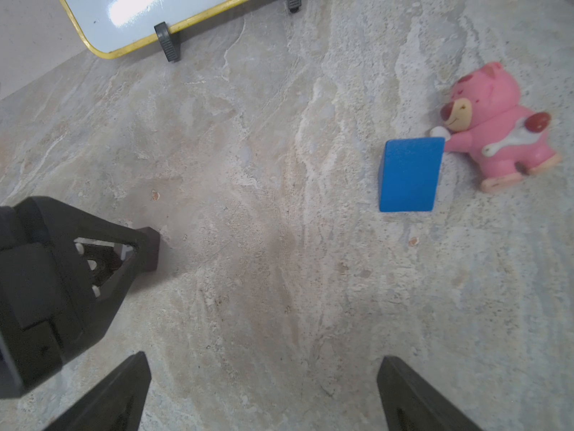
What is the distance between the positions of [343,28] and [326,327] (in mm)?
250

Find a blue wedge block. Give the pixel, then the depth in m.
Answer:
[410, 174], 0.155 m

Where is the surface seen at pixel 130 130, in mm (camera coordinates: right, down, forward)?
(-172, -86, 252)

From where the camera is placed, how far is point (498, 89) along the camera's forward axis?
146mm

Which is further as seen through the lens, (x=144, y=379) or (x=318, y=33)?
(x=318, y=33)

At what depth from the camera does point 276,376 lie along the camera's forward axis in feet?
0.45

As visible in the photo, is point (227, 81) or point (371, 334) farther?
point (227, 81)

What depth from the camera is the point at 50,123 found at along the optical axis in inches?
11.41

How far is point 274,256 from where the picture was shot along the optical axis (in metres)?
0.17

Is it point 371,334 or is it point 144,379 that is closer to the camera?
point 144,379

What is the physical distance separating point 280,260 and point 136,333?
116mm

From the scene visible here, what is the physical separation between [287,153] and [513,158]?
0.14 m

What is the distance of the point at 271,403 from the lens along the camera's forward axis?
0.433ft

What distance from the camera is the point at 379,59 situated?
0.721 feet

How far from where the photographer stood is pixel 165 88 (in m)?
0.27

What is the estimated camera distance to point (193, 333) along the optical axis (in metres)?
0.15

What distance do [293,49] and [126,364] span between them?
0.27 meters

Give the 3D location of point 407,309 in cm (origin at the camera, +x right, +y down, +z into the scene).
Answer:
(6.7, 4.9, 14.1)
